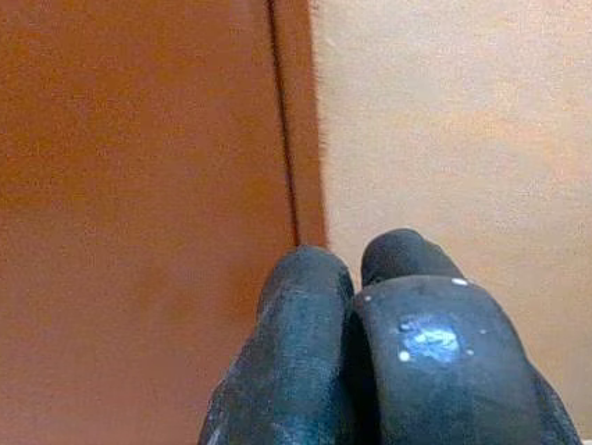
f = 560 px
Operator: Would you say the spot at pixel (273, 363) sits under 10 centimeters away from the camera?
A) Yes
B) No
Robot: A
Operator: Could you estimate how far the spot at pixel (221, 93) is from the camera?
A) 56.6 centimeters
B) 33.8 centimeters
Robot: A
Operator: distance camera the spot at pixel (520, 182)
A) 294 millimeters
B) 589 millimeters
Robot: B
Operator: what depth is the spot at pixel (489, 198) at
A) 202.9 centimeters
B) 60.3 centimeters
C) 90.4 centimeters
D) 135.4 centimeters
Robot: B
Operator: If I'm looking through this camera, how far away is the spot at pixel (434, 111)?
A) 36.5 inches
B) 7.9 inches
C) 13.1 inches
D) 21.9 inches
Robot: D
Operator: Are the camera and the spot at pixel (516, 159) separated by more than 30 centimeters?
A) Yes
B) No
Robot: A
